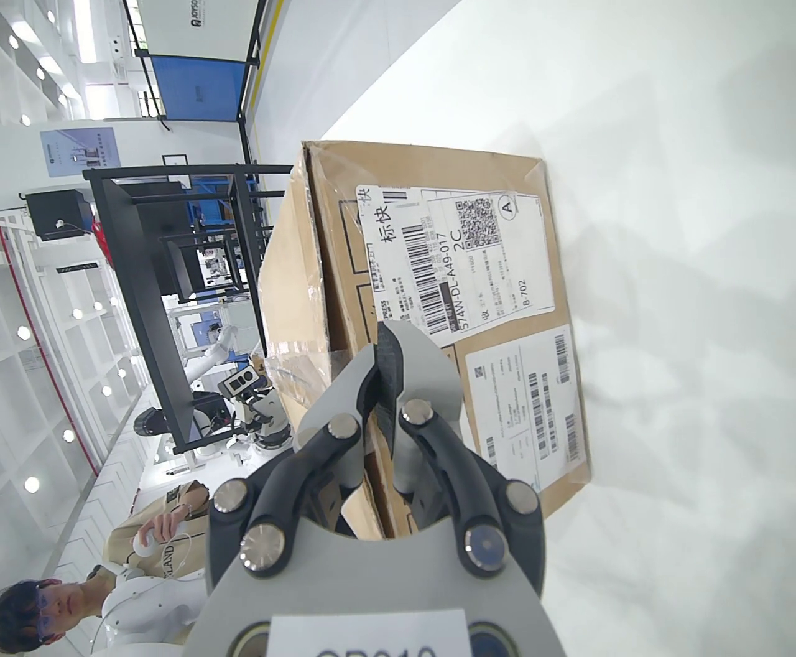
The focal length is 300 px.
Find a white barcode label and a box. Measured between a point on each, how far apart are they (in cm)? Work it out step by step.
White barcode label: at (415, 240), depth ≈ 14.4 cm
Box: at (380, 231), depth ≈ 13.6 cm
Gap across the image ≈ 1.7 cm
Depth gap = 14.4 - 13.6 = 0.8 cm
Straight-line distance = √(gap across the image² + depth gap²) = √(1.7² + 0.8²) = 1.9 cm
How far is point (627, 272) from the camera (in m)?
0.16
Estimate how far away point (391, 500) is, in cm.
13.7
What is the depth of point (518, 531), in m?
0.06
